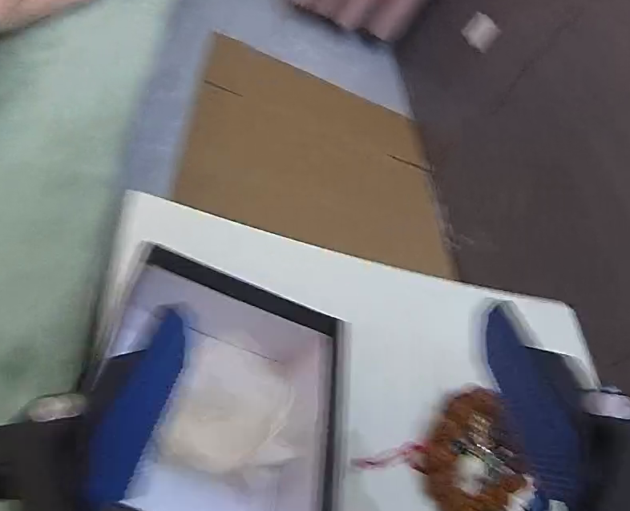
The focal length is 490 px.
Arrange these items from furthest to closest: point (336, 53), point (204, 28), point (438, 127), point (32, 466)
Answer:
point (336, 53), point (438, 127), point (204, 28), point (32, 466)

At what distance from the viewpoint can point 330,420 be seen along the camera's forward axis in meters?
0.221

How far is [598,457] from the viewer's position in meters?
0.074

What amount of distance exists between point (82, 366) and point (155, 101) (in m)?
0.892

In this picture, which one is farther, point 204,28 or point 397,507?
point 204,28

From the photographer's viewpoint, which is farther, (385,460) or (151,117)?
(151,117)

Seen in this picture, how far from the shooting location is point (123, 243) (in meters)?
0.273

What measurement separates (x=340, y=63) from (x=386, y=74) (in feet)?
0.706

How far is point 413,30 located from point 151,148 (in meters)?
1.165

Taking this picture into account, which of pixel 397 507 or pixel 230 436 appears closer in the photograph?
pixel 230 436

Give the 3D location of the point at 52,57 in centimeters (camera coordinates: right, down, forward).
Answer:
(-20.5, -14.5, 31.9)

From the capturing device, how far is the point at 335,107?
1.348 m

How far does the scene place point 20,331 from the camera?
21.6cm

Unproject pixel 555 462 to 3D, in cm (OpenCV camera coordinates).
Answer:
(4.7, 4.3, 8.4)

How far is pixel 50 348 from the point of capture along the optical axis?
22.2cm

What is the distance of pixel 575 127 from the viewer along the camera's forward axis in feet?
3.089

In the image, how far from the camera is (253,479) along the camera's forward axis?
0.765 feet

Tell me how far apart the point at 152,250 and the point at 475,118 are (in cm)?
121.1

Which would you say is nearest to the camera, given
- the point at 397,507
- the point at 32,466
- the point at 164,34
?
the point at 32,466

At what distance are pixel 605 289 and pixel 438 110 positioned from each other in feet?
2.672

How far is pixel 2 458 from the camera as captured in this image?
0.070 m

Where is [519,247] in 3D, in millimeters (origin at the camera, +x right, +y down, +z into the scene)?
(451, -9, 1028)

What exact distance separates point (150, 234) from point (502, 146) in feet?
3.448
